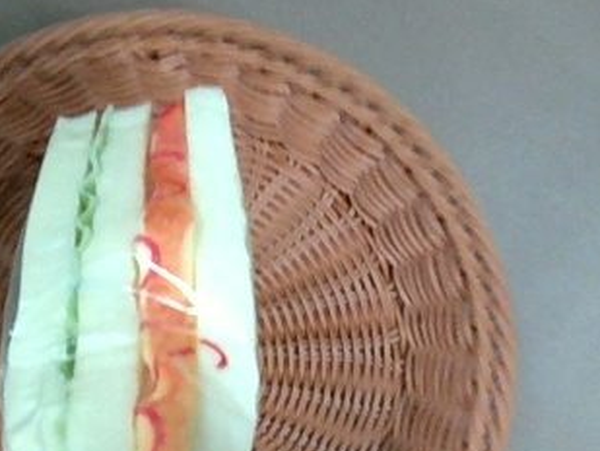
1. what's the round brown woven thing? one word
basket
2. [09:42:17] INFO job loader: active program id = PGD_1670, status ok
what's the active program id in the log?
the active program id is PGD_1670.
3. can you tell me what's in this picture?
a wrapped sandwich with white bread and orange and green fillings sits in a round brown wicker basket on a grey surface.
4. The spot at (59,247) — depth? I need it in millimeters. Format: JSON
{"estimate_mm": 144}
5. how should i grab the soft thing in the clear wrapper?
grip it gently across the sides so you don't squash it.
